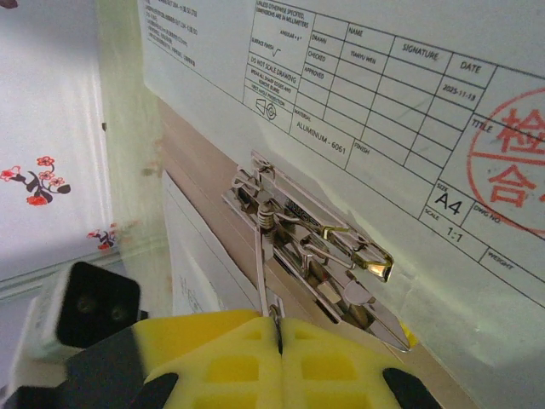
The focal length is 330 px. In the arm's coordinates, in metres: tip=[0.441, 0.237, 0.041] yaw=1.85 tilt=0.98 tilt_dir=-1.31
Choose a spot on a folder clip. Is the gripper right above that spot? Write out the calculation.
Folder clip: pixel (315, 230)
Going straight down, the gripper lands at: (327, 310)
Offset right in the image ≈ -0.010 m
Offset up in the image ≈ 0.023 m
Image right, in the arm's axes = (cos(yaw), sin(yaw)) = (cos(1.85), sin(1.85)) = (-0.276, 0.961)
Image up, in the arm's axes = (-sin(yaw), cos(yaw)) = (-0.961, -0.276)
Move = offset right × image right + offset up × image up = -0.010 × (-0.276, 0.961) + 0.023 × (-0.961, -0.276) = (-0.019, -0.016) m
Goal = tip + move = (0.441, 0.237) + (-0.019, -0.016) = (0.422, 0.221) m
Distance to move = √((-0.019)² + (-0.016)²) = 0.025 m
Lined up (within 0.02 m)? 0.025 ≥ 0.02, so no
